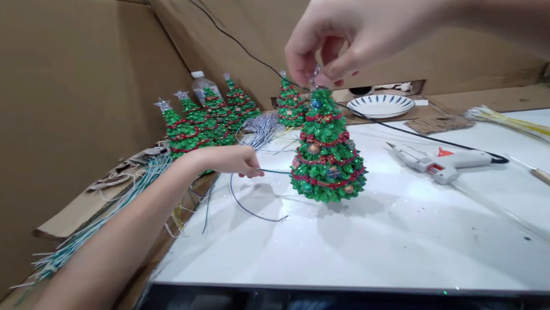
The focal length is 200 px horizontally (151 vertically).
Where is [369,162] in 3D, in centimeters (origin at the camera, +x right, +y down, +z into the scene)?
(18.2, 2.1, 37.6)

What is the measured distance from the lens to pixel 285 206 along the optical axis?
340 mm

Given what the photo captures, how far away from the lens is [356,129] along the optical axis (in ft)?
1.61

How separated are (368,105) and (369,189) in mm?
387

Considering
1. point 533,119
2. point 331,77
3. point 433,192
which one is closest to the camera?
point 331,77

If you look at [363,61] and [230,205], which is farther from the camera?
[230,205]

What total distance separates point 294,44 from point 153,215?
11.00 inches

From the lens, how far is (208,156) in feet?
0.91

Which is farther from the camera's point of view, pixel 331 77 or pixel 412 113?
pixel 412 113

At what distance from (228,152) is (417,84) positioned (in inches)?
24.52

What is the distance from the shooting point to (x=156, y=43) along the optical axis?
539mm

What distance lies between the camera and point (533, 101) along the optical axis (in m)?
0.39

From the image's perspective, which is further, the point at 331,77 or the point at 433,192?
the point at 433,192

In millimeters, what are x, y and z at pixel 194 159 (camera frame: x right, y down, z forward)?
(-97, 6, 272)

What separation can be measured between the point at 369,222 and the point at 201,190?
297 mm

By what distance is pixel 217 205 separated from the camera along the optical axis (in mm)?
382

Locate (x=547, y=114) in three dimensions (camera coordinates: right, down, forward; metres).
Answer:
(0.687, -0.127, 0.405)

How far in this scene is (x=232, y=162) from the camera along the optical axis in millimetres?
302

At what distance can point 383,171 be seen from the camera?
0.34 meters

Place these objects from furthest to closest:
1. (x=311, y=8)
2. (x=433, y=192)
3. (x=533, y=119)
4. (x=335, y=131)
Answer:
1. (x=533, y=119)
2. (x=433, y=192)
3. (x=335, y=131)
4. (x=311, y=8)

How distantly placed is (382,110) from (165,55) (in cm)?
63.9

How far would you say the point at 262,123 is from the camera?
0.58m

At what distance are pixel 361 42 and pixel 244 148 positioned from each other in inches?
9.72
